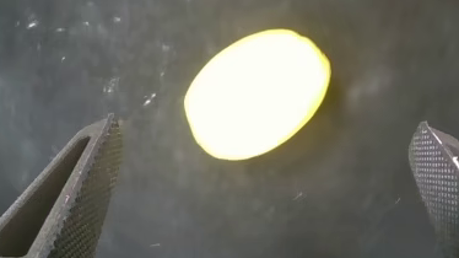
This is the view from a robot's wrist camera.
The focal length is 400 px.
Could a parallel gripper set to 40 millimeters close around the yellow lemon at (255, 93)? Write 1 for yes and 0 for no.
0
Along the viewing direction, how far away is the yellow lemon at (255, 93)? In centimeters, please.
20.6
